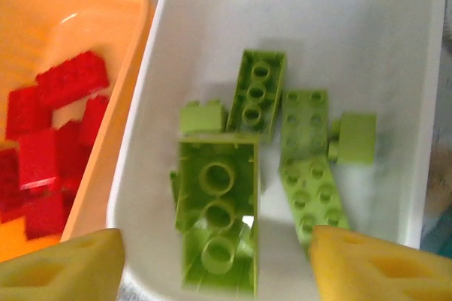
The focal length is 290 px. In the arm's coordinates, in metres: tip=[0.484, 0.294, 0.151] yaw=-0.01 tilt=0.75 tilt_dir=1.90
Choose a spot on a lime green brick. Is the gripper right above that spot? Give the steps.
Lime green brick: at (207, 118)
Where the gripper would land: (268, 222)
Offset right in the picture ≈ -0.033 m
Offset up in the picture ≈ 0.071 m
Picture right, in the arm's axes = (cos(yaw), sin(yaw)) = (cos(-0.01), sin(-0.01)) = (1.000, -0.010)
Picture up, in the arm's axes = (-sin(yaw), cos(yaw)) = (0.010, 1.000)
Move = offset right × picture right + offset up × picture up = -0.033 × (1.000, -0.010) + 0.071 × (0.010, 1.000) = (-0.032, 0.071) m
New position = tip + move = (0.484, 0.294) + (-0.032, 0.071) = (0.452, 0.365) m
Length of the move = √((-0.032)² + 0.071²) = 0.078 m
Lined up (within 0.02 m)? 0.078 ≥ 0.02, so no
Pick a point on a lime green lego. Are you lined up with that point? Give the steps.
Lime green lego: at (254, 111)
Where the gripper would land: (268, 222)
Offset right in the picture ≈ -0.002 m
Offset up in the picture ≈ 0.076 m
Picture right, in the arm's axes = (cos(yaw), sin(yaw)) = (cos(-0.01), sin(-0.01)) = (1.000, -0.010)
Picture up, in the arm's axes = (-sin(yaw), cos(yaw)) = (0.010, 1.000)
Move = offset right × picture right + offset up × picture up = -0.002 × (1.000, -0.010) + 0.076 × (0.010, 1.000) = (-0.001, 0.076) m
New position = tip + move = (0.484, 0.294) + (-0.001, 0.076) = (0.483, 0.370) m
Length of the move = √((-0.001)² + 0.076²) = 0.076 m
Lined up (within 0.02 m)? 0.076 ≥ 0.02, so no
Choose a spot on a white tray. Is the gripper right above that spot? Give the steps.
White tray: at (354, 17)
Where the gripper would land: (268, 222)
Offset right in the picture ≈ 0.075 m
Offset up in the picture ≈ 0.145 m
Picture right, in the arm's axes = (cos(yaw), sin(yaw)) = (cos(-0.01), sin(-0.01)) = (1.000, -0.010)
Picture up, in the arm's axes = (-sin(yaw), cos(yaw)) = (0.010, 1.000)
Move = offset right × picture right + offset up × picture up = 0.075 × (1.000, -0.010) + 0.145 × (0.010, 1.000) = (0.076, 0.144) m
New position = tip + move = (0.484, 0.294) + (0.076, 0.144) = (0.560, 0.438) m
Length of the move = √(0.076² + 0.144²) = 0.163 m
Lined up (within 0.02 m)? 0.163 ≥ 0.02, so no
